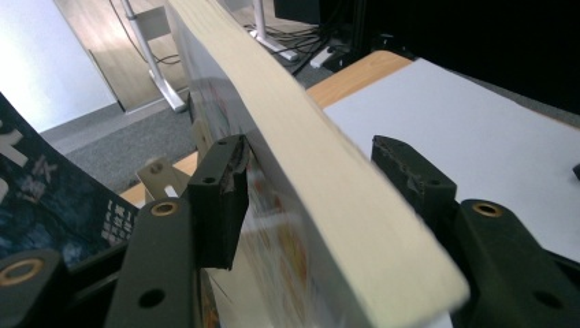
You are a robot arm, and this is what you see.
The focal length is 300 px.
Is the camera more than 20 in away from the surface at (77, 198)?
no
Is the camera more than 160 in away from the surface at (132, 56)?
no
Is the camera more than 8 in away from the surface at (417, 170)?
no
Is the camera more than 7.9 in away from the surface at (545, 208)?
yes
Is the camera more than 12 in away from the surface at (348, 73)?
yes
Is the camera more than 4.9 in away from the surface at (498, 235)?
no
